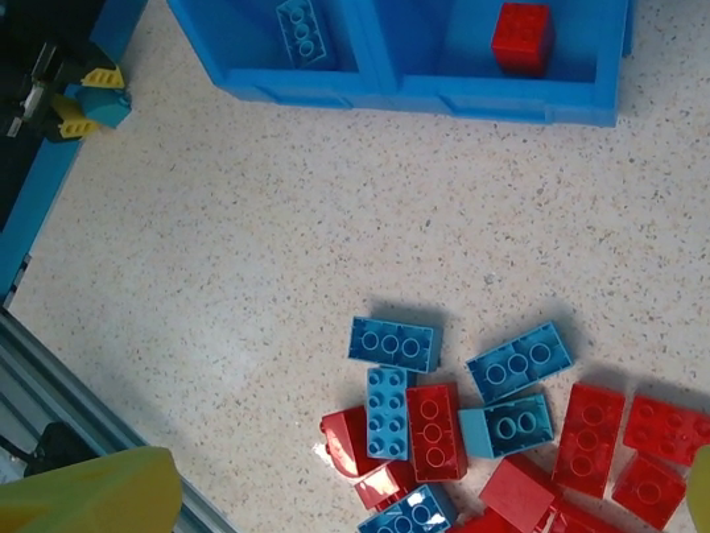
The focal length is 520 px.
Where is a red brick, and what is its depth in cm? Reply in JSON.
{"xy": [521, 34], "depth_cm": 33.4}
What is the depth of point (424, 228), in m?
0.392
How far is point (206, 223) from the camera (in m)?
0.468
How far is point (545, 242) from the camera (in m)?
0.359
